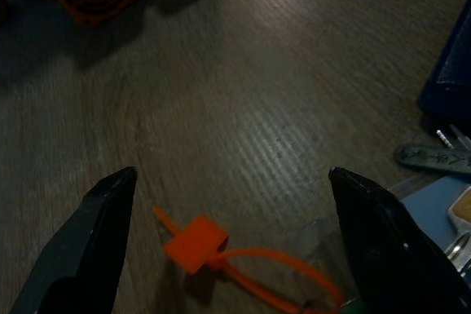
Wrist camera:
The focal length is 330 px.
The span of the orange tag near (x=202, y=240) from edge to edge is 0.02 metres.
